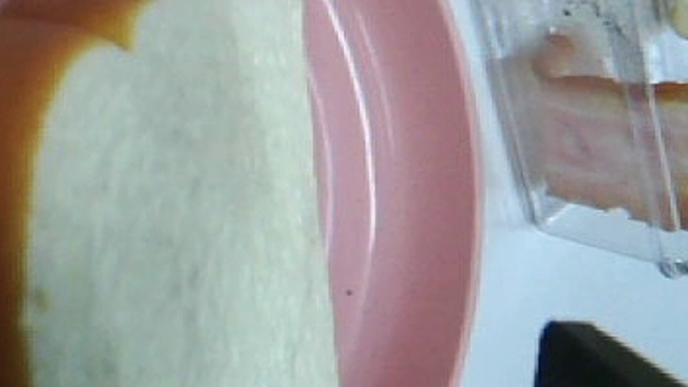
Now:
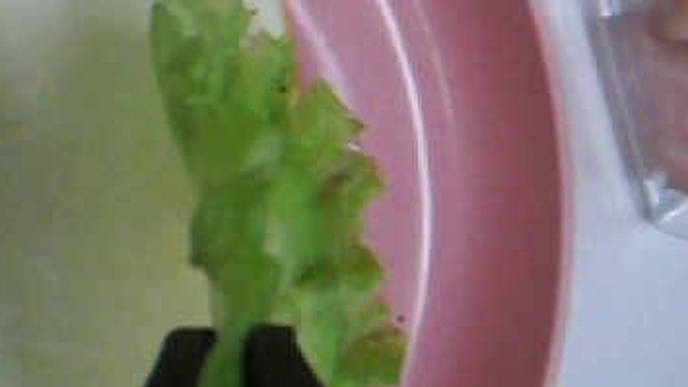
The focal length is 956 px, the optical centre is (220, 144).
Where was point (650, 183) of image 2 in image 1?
[534, 194]
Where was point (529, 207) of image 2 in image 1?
[451, 201]
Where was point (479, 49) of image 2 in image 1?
[413, 78]
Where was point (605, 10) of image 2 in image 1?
[500, 53]
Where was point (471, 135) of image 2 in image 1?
[406, 145]
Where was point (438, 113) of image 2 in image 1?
[381, 128]
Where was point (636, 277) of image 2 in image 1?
[524, 270]
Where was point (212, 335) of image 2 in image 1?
on the gripper
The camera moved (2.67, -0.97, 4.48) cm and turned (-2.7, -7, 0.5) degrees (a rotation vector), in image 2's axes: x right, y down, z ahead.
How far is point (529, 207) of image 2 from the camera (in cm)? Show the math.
Match in image 1: (451, 201)
Lens distortion: small
Corrected for the turn = (451, 201) rotated by (2.7, 7, -0.5) degrees = (579, 155)
Parallax in y = 155 - 207 = -52 px
Pixels from centre = 155 - 144 = 11 px
Depth = (focal length × move down - pixels from centre × move ahead) / parallax = (956 × (-0.97) - 11 × 4.48) / (-52) = (-927.32 - 49.28) / (-52) = -976.6 / (-52) = 18.8 cm
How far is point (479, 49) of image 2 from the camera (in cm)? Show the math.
Match in image 1: (413, 78)
Lens distortion: small
Corrected for the turn = (413, 78) rotated by (2.7, 7, -0.5) degrees = (539, 27)
Parallax in x = 539 - 479 = 60 px
Pixels from centre = 539 - 220 = 319 px
Depth = (focal length × move right - pixels from centre × move ahead) / parallax = (956 × 2.67 - 319 × 4.48) / 60 = (2552.52 - 1429.12) / 60 = 1123.4 / 60 = 18.7 cm
